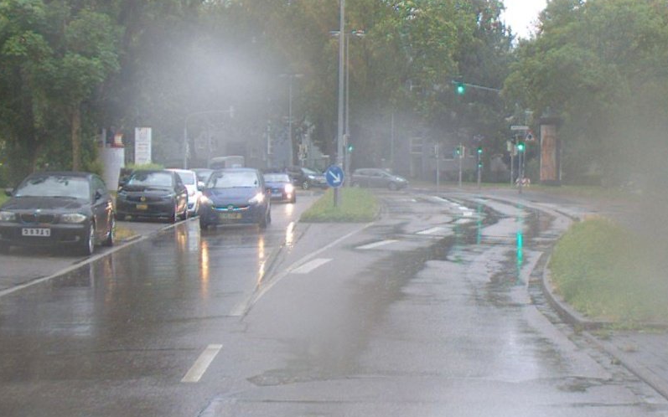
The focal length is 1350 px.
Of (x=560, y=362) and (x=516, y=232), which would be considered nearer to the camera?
(x=560, y=362)

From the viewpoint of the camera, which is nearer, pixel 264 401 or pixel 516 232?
pixel 264 401

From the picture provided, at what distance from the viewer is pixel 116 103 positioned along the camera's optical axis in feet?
197

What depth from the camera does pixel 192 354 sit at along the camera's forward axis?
11.2 m

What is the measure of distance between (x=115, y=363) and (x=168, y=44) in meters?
48.3

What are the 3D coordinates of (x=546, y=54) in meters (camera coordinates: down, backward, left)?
(-8.14, -73.94, -11.70)

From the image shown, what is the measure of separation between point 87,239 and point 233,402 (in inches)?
604

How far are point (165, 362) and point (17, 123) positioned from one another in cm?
5049

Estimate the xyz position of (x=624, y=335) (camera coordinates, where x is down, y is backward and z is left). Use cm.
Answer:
(112, -1250, -270)

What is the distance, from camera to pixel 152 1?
60204 mm

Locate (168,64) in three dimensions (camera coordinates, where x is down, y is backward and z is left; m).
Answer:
(-6.15, -60.70, 7.36)

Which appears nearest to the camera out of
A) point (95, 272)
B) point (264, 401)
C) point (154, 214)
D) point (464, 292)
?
point (264, 401)

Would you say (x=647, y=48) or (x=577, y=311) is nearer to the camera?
(x=577, y=311)

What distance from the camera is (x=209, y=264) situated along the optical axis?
34219mm

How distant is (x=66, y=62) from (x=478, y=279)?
1305cm

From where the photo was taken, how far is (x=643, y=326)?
1289cm

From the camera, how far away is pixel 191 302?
15.5m

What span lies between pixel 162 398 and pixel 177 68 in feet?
173

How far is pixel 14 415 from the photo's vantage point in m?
8.73

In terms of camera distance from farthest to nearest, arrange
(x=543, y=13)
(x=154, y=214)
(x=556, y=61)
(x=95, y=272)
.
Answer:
(x=543, y=13), (x=556, y=61), (x=154, y=214), (x=95, y=272)

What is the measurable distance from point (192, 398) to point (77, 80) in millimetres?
20161

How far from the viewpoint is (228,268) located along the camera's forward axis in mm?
34116

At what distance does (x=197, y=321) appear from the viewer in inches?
525
